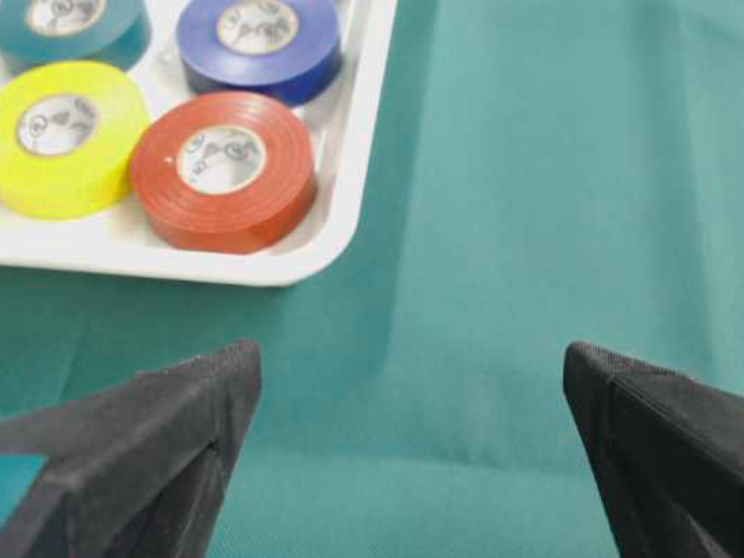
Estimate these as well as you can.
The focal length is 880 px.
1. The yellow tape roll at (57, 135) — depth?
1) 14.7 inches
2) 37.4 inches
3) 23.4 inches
1)
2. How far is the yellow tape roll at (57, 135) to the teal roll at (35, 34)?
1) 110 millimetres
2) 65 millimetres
2)
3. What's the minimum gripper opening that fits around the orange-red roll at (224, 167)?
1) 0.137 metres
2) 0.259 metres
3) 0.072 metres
3)
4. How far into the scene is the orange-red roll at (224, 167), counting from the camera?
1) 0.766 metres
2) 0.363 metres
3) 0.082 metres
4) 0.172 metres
2)
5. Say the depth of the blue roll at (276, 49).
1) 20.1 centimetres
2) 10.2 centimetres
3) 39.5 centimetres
3)
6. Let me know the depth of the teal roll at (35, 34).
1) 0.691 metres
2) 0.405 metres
2)
